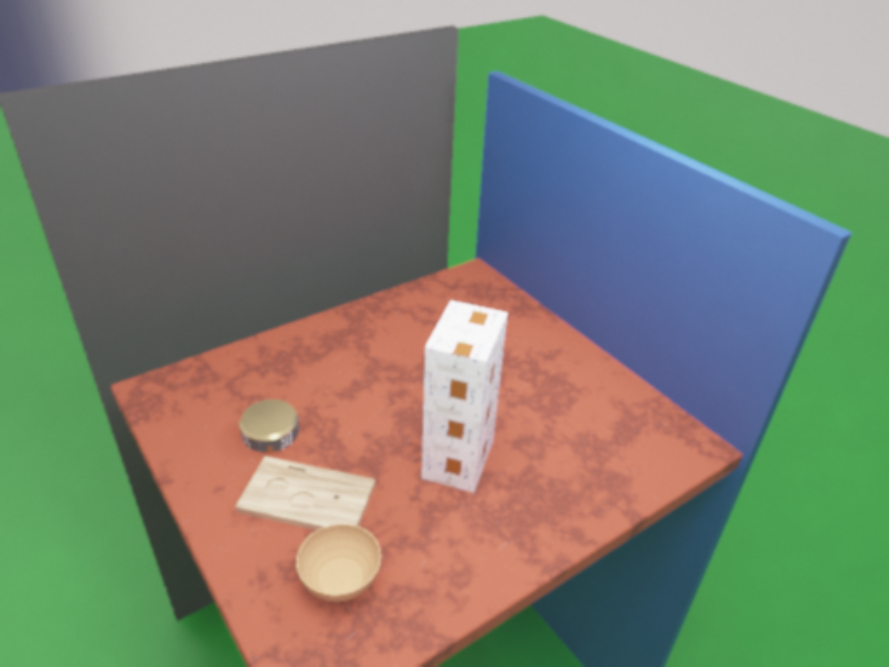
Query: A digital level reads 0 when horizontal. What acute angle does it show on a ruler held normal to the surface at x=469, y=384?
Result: about 0 deg
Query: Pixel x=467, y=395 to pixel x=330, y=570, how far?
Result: about 27.5 centimetres
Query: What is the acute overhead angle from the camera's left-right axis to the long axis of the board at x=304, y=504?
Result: about 13 deg
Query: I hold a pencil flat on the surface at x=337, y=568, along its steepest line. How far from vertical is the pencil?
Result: about 89 deg
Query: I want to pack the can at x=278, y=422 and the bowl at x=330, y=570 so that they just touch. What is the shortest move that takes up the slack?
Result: about 18.5 centimetres
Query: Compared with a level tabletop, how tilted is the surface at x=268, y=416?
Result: about 0 deg
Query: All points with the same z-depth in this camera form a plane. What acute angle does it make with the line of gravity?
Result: about 37 deg
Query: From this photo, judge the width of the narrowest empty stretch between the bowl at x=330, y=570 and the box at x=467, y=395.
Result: about 14.0 centimetres
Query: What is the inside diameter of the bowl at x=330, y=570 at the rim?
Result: about 9.7 centimetres
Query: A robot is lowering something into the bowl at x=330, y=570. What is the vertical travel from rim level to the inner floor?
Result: about 3.9 centimetres
